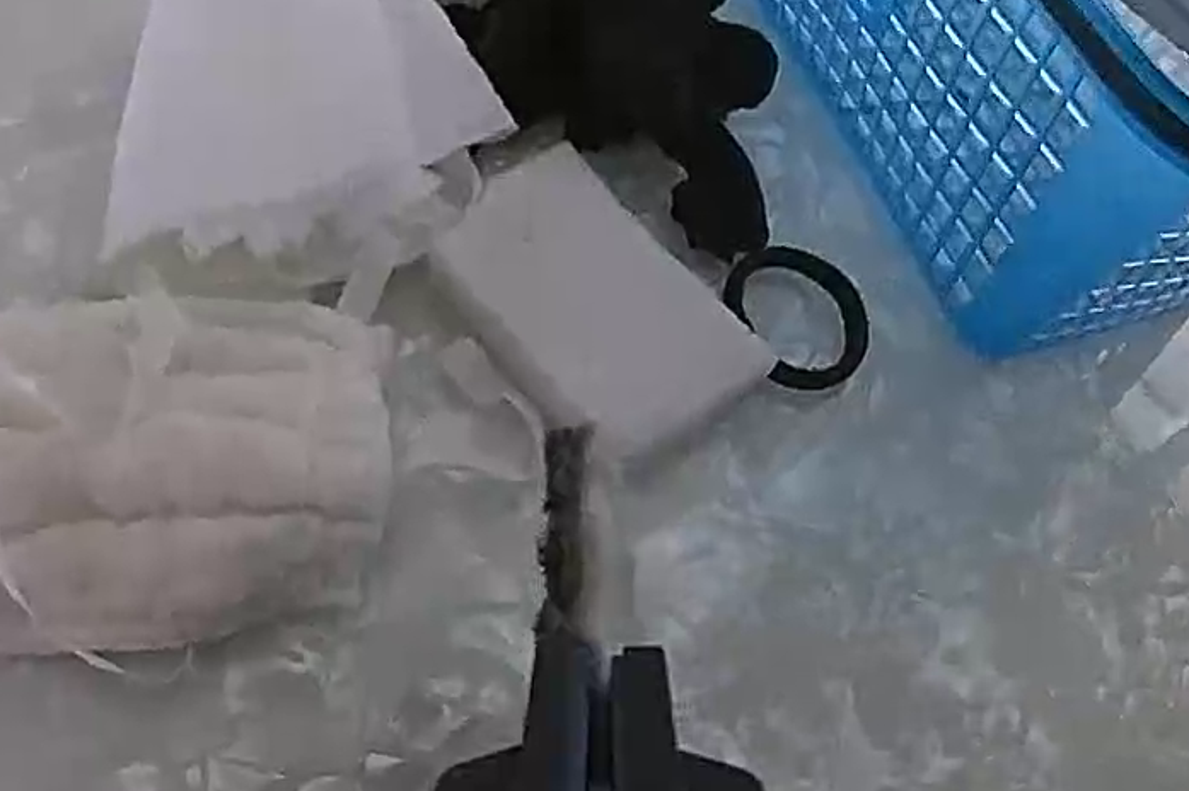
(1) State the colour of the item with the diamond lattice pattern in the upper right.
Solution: Blue
(2) Along the viewing direction, how far away is the white foam block at pixel [596, 304]?
Solution: ~290 mm
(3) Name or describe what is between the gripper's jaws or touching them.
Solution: A thin strip, dark on one side and pale on the other
(4) Quick question, how long is the white foam block at pixel [596, 304]?
Solution: ~93 mm
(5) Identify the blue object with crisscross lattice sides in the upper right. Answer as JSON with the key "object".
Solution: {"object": "plastic basket"}
